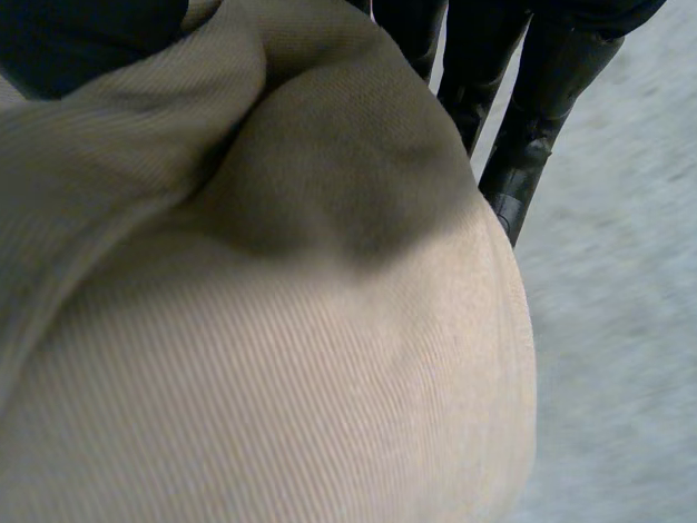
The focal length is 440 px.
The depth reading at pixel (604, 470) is 467mm.
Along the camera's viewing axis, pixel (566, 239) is 491mm out.
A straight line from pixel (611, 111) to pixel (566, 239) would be 148mm long.
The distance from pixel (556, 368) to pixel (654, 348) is 97mm.
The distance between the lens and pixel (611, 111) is 481mm.
